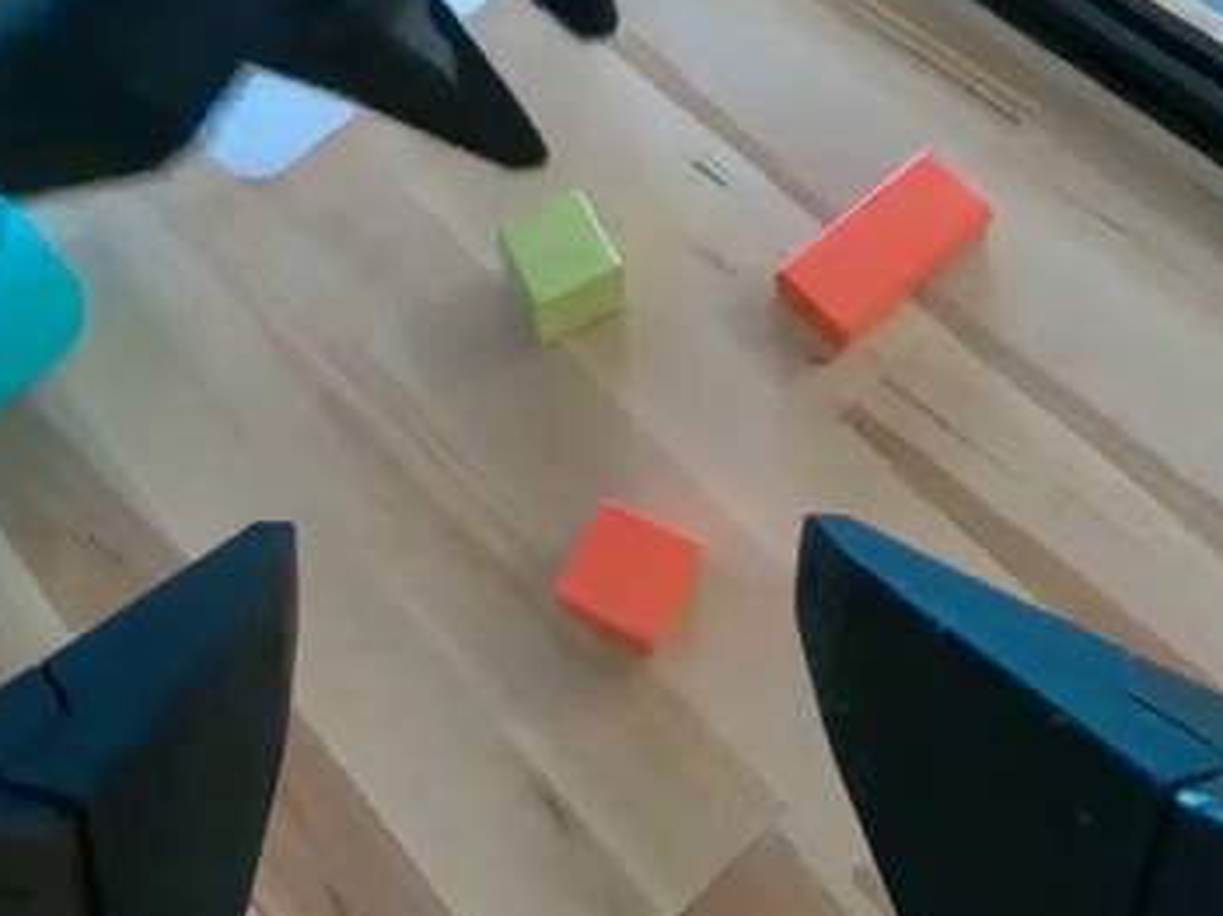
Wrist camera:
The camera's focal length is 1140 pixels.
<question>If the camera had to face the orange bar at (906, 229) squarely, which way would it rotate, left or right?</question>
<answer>right</answer>
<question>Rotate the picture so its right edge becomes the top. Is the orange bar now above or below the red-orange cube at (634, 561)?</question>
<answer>above</answer>
